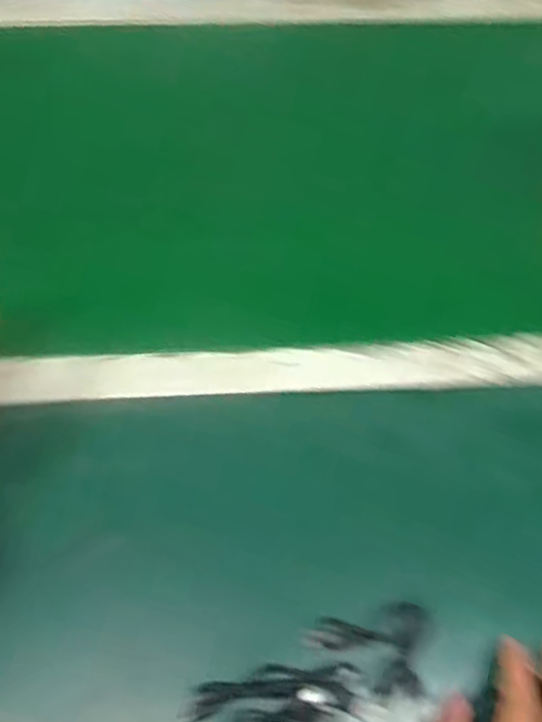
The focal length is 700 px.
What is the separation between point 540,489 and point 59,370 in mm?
383

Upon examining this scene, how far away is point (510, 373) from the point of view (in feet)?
1.935

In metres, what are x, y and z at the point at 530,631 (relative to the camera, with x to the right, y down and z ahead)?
(0.197, 0.205, 0.532)

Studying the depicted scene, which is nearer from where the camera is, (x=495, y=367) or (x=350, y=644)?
(x=350, y=644)

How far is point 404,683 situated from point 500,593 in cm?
10.3

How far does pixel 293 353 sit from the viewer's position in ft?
1.926

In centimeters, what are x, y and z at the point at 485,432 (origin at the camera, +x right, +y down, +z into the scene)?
(16.8, 5.6, 55.0)

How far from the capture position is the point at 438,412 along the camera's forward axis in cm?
56.8

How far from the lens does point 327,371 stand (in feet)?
1.907

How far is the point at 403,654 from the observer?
49.9cm

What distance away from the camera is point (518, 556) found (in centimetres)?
53.4

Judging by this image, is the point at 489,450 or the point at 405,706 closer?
the point at 405,706

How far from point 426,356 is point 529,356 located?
87 millimetres

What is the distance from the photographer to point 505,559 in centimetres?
53.4

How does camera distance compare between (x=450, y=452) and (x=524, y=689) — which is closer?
(x=524, y=689)

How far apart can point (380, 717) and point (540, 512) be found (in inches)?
7.50

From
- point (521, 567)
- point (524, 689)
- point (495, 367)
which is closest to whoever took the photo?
point (524, 689)

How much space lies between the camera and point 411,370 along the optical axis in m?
0.583

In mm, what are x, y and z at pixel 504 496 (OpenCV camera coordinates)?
(180, 104, 540)

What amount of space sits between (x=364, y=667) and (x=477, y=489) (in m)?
0.160

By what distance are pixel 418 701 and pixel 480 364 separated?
0.876 ft

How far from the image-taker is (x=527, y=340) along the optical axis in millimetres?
605

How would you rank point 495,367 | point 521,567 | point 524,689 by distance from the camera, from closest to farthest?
point 524,689, point 521,567, point 495,367
